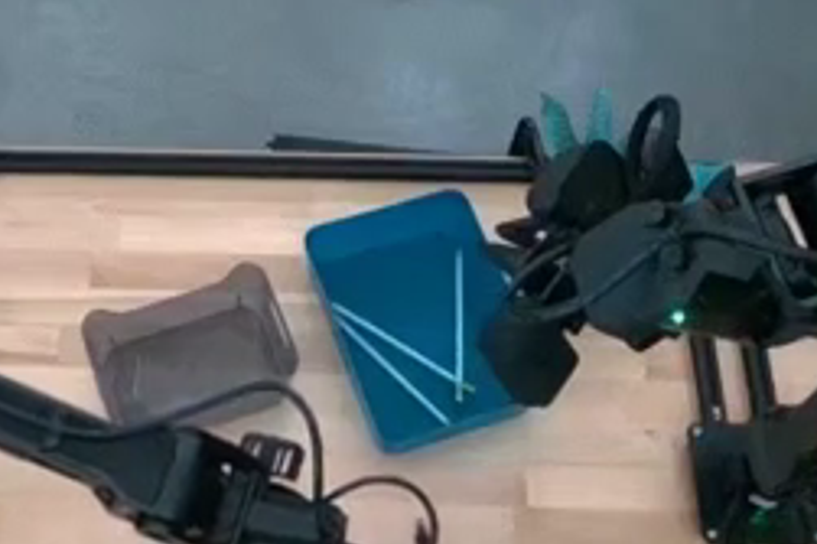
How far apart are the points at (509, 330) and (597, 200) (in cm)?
8.6
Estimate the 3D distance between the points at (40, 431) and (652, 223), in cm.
40.2
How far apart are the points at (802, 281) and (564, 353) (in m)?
0.148
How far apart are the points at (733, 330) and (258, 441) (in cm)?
44.4
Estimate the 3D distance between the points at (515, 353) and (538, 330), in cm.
2.0
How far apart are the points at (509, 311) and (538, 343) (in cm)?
2.5
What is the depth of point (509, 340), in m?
0.588
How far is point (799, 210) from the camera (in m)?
0.513
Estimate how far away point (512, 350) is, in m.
0.587
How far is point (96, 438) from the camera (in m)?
0.696
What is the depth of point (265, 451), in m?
0.885
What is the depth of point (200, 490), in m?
0.707
